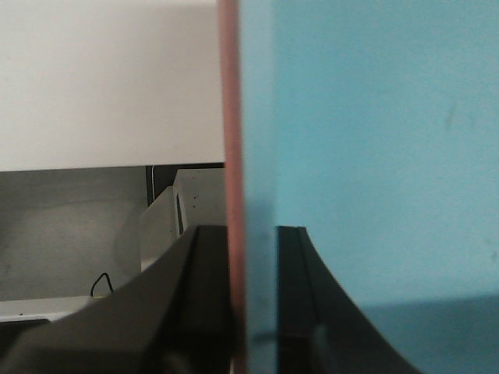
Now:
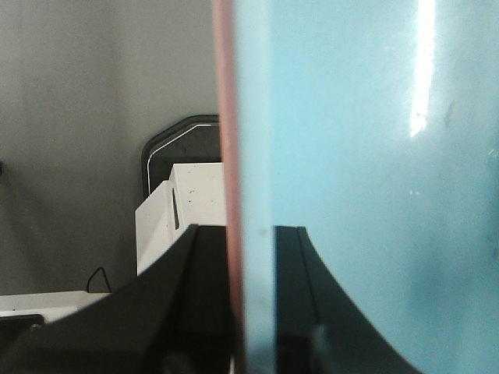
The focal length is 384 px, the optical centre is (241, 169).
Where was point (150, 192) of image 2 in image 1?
[154, 198]
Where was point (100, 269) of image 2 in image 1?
[104, 275]
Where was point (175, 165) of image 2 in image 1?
[179, 171]
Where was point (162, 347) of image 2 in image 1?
on the gripper
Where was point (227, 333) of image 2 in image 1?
on the gripper
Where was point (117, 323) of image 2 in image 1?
on the gripper
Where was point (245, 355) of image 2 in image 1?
on the gripper
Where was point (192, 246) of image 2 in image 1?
on the gripper
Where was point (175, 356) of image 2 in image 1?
on the gripper
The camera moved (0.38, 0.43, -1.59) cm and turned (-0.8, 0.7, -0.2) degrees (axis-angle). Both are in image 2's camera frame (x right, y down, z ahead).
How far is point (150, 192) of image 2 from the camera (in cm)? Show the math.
Same point in image 1: (154, 198)
Lens distortion: small
Corrected for the turn = (154, 198) rotated by (0.8, -0.7, 0.2) degrees = (149, 192)
Parallax in x = 149 - 150 = -1 px, too small to triangulate
Estimated depth: about 101.6 cm
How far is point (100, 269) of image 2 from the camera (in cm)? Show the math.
Same point in image 1: (104, 275)
Lens distortion: small
Corrected for the turn = (104, 275) rotated by (0.8, -0.7, 0.2) degrees = (99, 269)
Parallax in x = 99 - 100 = -1 px, too small to triangulate
Estimated depth: about 98.5 cm
